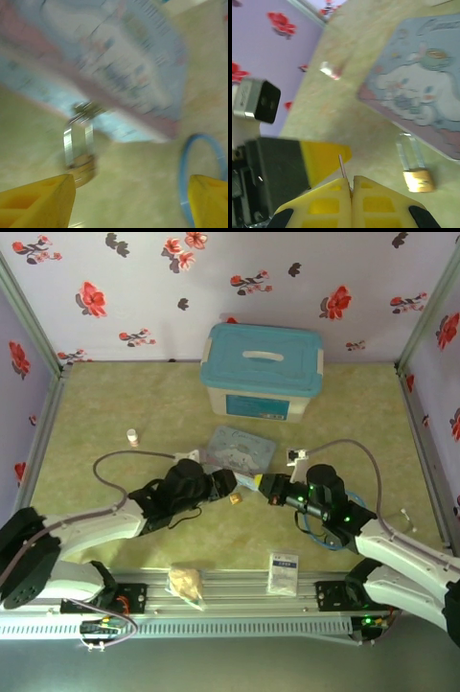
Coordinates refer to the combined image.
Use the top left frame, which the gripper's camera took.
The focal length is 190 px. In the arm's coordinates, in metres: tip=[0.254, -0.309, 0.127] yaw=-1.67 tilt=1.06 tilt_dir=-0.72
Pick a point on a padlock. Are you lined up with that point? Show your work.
Padlock: at (79, 154)
Spot straight below the gripper: (46, 168)
Offset right in the image ≈ 0.031 m
Offset up in the image ≈ 0.015 m
Image right, in the arm's axes = (cos(yaw), sin(yaw)) = (cos(-1.67), sin(-1.67)) = (-0.099, -0.995)
Image up, in the arm's axes = (-sin(yaw), cos(yaw)) = (0.995, -0.099)
Move = offset right · image right + offset up · image up = 0.031 · (-0.099, -0.995) + 0.015 · (0.995, -0.099) = (0.012, -0.032) m
Target = tip + move = (0.254, -0.309) + (0.012, -0.032) = (0.266, -0.341) m
Distance to move = √(0.012² + (-0.032)²) = 0.034 m
Lined up (within 0.02 m)? 0.034 ≥ 0.02, so no
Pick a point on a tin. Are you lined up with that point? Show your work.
Tin: at (120, 71)
Spot straight below the gripper: (46, 168)
Offset right in the image ≈ 0.016 m
Offset up in the image ≈ 0.074 m
Image right, in the arm's axes = (cos(yaw), sin(yaw)) = (cos(-1.67), sin(-1.67)) = (-0.099, -0.995)
Image up, in the arm's axes = (-sin(yaw), cos(yaw)) = (0.995, -0.099)
Move = offset right · image right + offset up · image up = 0.016 · (-0.099, -0.995) + 0.074 · (0.995, -0.099) = (0.072, -0.023) m
Target = tip + move = (0.254, -0.309) + (0.072, -0.023) = (0.326, -0.332) m
Distance to move = √(0.072² + (-0.023)²) = 0.076 m
Lined up (within 0.02 m)? 0.076 ≥ 0.02, so no
